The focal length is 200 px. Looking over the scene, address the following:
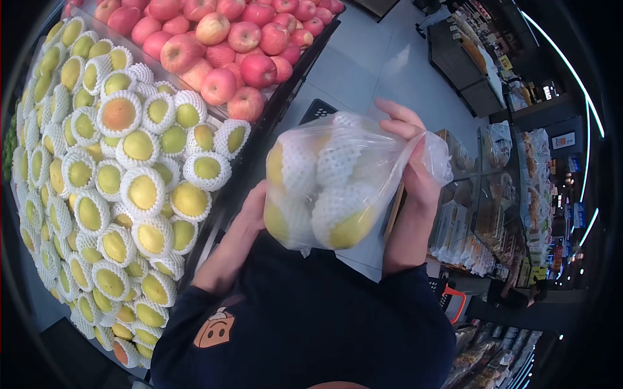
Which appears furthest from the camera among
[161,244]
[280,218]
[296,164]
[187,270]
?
[187,270]

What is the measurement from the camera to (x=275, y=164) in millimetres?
242

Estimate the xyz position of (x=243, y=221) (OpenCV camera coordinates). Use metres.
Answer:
(-0.111, 0.069, 0.344)

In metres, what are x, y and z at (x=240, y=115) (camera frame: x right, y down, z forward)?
(-0.142, -0.147, 0.405)

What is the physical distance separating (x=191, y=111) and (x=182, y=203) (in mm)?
194

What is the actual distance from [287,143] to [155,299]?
440 mm

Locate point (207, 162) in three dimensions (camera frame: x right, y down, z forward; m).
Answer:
(-0.201, -0.043, 0.375)

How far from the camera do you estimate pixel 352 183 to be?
0.696 feet

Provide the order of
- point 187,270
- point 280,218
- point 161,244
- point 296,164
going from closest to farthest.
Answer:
point 296,164
point 280,218
point 161,244
point 187,270

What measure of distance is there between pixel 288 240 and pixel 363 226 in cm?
10.7

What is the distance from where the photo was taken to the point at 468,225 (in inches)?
39.54

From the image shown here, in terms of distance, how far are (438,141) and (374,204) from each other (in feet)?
0.318

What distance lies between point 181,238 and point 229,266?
0.117m

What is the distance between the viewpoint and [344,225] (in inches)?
8.29

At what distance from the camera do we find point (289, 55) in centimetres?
48.1

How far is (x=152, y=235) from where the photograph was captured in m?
0.280

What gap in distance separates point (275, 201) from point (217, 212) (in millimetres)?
296

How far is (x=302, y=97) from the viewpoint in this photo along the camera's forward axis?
1539mm

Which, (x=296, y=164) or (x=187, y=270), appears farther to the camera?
(x=187, y=270)

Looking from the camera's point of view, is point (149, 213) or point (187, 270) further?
point (187, 270)

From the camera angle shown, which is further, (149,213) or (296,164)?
(149,213)

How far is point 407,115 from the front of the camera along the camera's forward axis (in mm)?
198

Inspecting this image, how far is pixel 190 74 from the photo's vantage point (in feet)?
1.113
